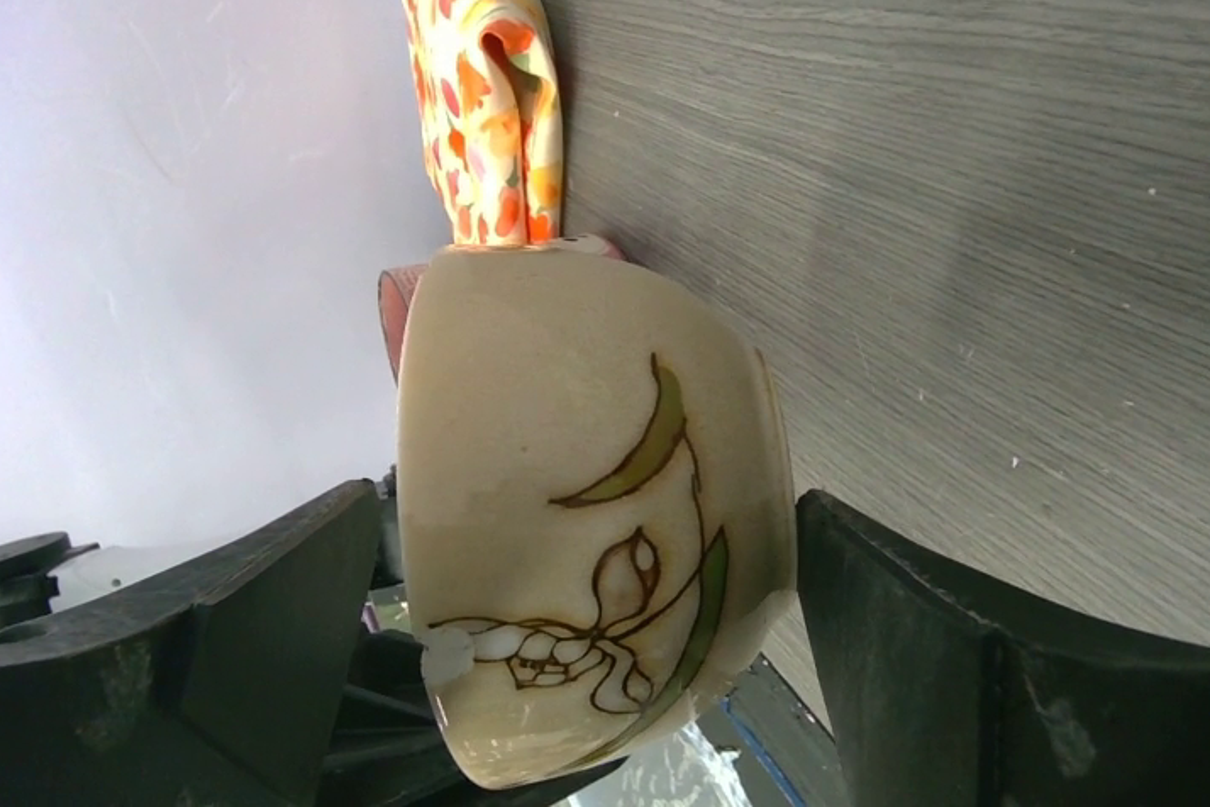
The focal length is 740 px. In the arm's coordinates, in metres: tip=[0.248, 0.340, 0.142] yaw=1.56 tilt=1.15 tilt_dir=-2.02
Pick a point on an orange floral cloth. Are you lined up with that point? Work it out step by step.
Orange floral cloth: at (482, 65)
Going straight down, the gripper lands at: (1004, 378)
Offset right in the image ≈ -0.263 m
Offset up in the image ≈ 0.069 m
Image right, in the arm's axes = (cos(yaw), sin(yaw)) = (cos(1.56), sin(1.56)) = (0.011, 1.000)
Image up, in the arm's axes = (-sin(yaw), cos(yaw)) = (-1.000, 0.011)
Move = offset right × image right + offset up × image up = -0.263 × (0.011, 1.000) + 0.069 × (-1.000, 0.011) = (-0.072, -0.262) m
Goal = tip + move = (0.248, 0.340) + (-0.072, -0.262) = (0.176, 0.078) m
Length of the move = √((-0.072)² + (-0.262)²) = 0.272 m
Lined up (within 0.02 m)? 0.272 ≥ 0.02, so no
